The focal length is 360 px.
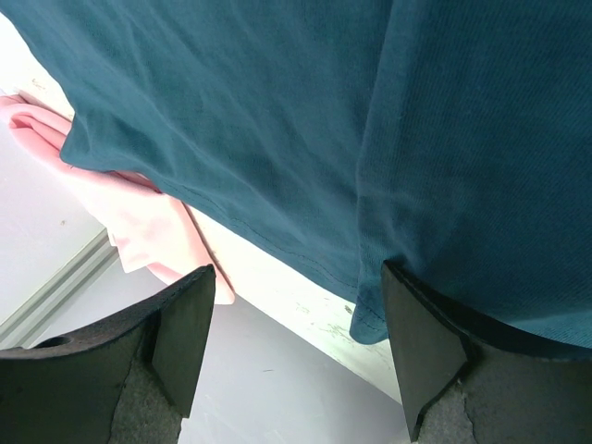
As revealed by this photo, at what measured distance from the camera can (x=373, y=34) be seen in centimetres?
8.1

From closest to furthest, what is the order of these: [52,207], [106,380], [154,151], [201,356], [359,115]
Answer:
[106,380] < [359,115] < [201,356] < [154,151] < [52,207]

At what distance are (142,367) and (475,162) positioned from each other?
9.0cm

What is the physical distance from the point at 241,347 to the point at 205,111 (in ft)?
1.187

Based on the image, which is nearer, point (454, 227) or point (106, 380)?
point (106, 380)

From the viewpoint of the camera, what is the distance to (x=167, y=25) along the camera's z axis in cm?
11.7

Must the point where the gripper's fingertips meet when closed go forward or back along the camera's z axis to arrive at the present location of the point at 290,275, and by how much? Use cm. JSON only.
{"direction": "forward", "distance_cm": 9.4}

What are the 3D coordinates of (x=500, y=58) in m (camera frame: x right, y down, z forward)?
(0.037, -0.030, 0.066)

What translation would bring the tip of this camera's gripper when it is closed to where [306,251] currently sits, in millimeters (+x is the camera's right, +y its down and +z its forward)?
(4, -5, 27)

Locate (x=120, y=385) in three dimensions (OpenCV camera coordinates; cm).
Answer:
(-3.6, 3.2, 7.1)

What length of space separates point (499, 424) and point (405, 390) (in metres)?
0.054

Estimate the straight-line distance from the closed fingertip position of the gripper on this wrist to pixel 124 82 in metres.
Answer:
0.111

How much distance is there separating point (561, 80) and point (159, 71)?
12.8cm

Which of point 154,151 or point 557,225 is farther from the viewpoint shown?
point 154,151

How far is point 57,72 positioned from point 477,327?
23.3 cm

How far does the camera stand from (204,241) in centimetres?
31.7

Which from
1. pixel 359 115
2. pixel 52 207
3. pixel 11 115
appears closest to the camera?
pixel 359 115

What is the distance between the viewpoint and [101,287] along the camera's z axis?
49.2cm

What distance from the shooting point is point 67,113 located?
26.6cm

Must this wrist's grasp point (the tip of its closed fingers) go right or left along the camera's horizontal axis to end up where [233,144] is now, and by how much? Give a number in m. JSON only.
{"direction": "left", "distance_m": 0.025}

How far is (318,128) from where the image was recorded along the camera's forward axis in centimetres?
11.3

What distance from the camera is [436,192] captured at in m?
0.096

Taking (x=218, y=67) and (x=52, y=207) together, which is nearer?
(x=218, y=67)

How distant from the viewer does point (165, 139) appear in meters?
0.182

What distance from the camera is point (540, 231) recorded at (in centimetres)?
8.7

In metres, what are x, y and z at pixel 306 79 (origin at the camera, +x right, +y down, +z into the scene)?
(0.002, -0.040, 0.101)

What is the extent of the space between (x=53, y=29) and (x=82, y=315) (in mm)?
411
